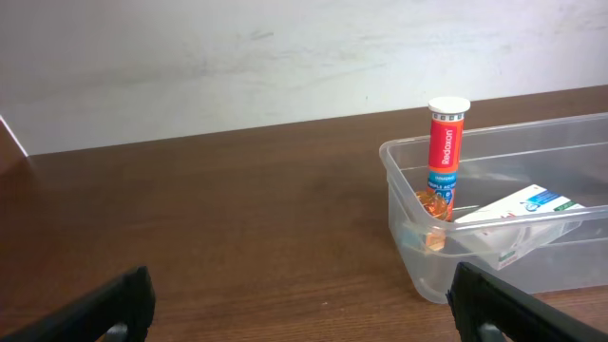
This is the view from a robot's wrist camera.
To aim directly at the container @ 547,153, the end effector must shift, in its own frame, down.
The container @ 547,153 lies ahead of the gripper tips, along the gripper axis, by 234 mm.
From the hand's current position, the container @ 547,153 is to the right.
